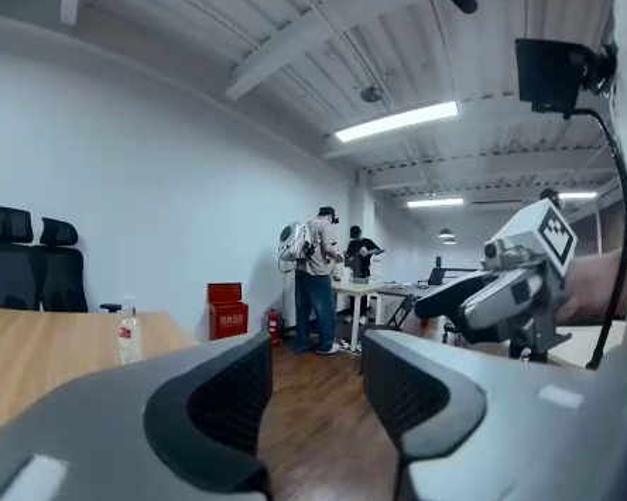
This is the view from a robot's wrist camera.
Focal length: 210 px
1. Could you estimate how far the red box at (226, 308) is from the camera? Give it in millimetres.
1594
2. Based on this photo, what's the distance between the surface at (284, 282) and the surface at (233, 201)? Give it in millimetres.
960
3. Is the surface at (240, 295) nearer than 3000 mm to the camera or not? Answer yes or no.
yes
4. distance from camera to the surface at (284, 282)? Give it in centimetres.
217.9
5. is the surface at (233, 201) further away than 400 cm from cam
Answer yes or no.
no
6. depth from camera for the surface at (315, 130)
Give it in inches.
92.3
